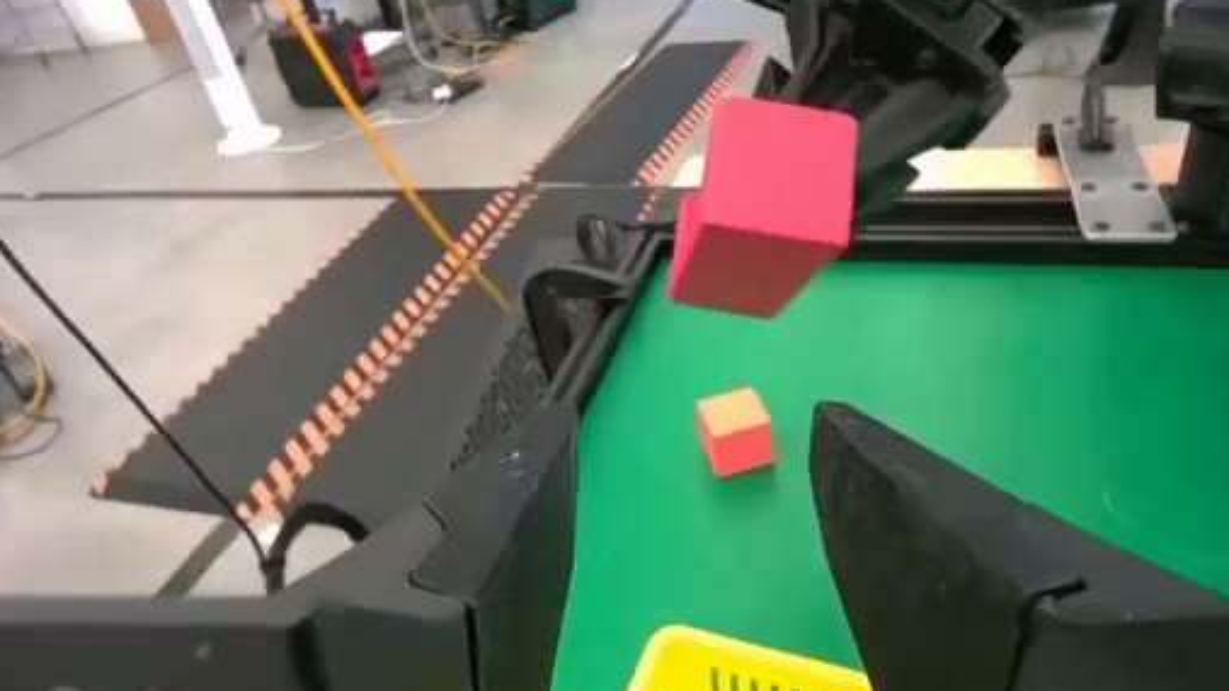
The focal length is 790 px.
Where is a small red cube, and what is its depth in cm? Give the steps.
Pixel: (735, 430)
Opposite edges: (727, 394), (746, 471)
Size in pixels = √((746 - 727)² + (471 - 394)²) = 79 px
Actual size ≈ 4.1 cm
Depth = focal length · actual size / size in pixels = 790 · 4.1 / 79 = 41.0 cm
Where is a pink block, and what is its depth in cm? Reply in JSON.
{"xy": [764, 204], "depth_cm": 15.7}
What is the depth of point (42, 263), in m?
2.974
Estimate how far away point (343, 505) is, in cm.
160.8
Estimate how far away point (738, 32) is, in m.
3.730
